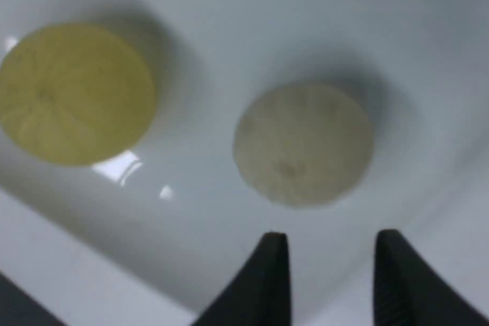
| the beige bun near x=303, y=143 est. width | 6 centimetres. |
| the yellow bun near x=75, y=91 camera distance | 19 centimetres. |
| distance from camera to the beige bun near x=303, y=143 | 19 centimetres. |
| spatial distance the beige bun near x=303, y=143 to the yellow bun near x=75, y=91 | 9 centimetres. |
